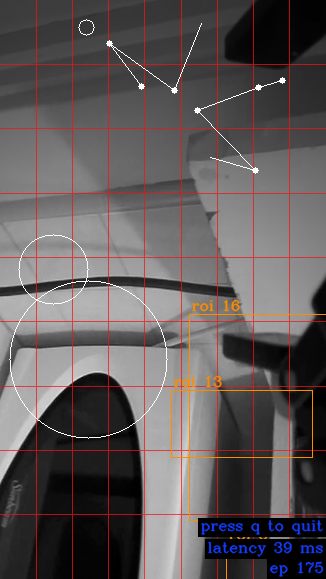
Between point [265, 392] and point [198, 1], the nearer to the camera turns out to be point [198, 1].
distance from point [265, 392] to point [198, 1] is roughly 0.472 m
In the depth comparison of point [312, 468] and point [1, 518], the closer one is point [312, 468].
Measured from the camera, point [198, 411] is 0.546 m away.
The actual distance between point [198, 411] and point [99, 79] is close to 0.345 m.
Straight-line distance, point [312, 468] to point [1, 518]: 0.488 m.
